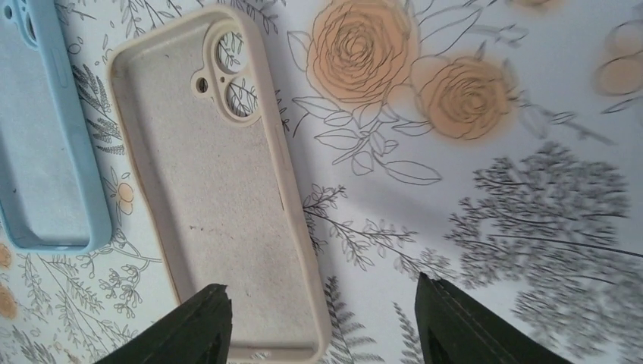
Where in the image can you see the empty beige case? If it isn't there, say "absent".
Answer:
(212,197)
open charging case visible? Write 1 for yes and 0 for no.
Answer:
0
